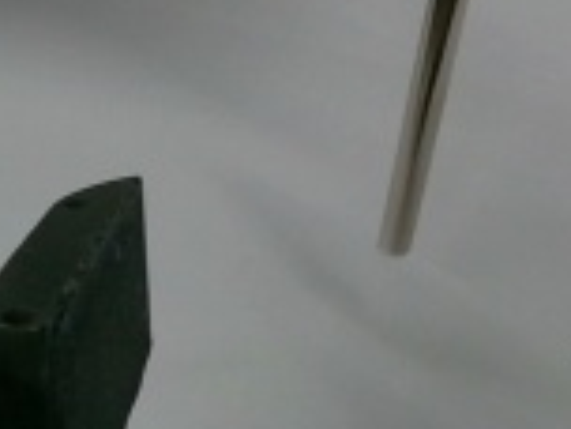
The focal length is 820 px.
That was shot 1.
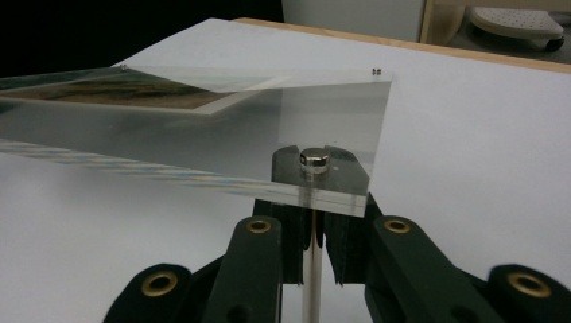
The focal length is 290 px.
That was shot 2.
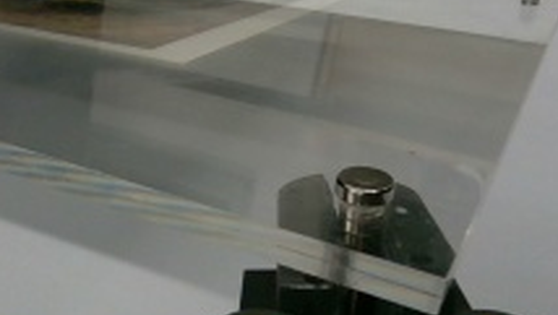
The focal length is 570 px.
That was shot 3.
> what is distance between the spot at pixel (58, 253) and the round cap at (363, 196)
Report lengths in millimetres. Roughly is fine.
142 mm
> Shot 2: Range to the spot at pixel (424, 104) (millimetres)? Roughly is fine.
234 mm
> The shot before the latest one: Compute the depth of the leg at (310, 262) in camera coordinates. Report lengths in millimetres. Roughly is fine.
85 mm
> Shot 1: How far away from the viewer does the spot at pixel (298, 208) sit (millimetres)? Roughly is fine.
181 mm
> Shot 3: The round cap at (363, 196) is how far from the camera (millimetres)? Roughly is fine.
83 mm
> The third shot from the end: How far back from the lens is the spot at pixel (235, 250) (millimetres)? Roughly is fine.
175 mm
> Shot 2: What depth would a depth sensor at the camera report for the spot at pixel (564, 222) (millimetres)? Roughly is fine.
149 mm
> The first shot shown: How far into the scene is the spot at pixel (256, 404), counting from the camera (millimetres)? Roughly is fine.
155 mm
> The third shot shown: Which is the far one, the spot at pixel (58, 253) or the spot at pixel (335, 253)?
The spot at pixel (58, 253)
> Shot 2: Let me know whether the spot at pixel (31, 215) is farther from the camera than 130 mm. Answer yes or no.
Yes
